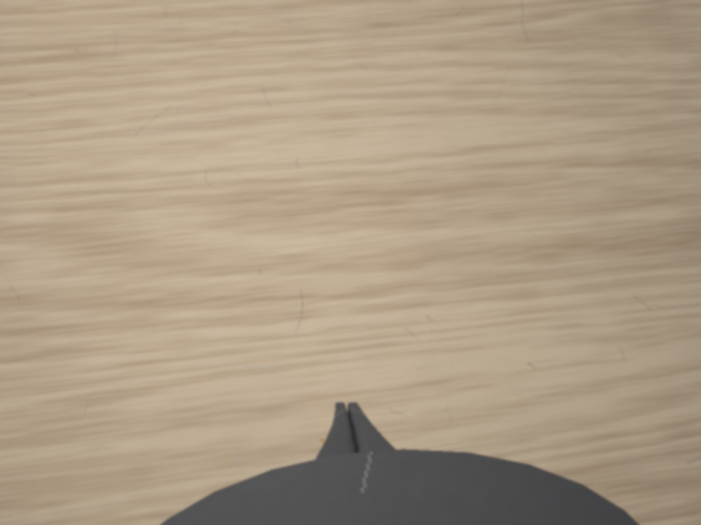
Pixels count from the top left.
Prompt: How much further along its pointing direction must the tool tip go to reach the level of the spot at x=327, y=158, in centimeters?
Response: Approx. 16.0 cm

Prompt: what's the forward distance to the spot at x=14, y=392 from the fingertips along the approach axis
[centimeters]
Response: Approx. 6.8 cm

Prompt: Does the direction the gripper faces take it within 3.8 cm of the spot at x=395, y=128? Write 1 for yes and 0 for no.
Response: 0

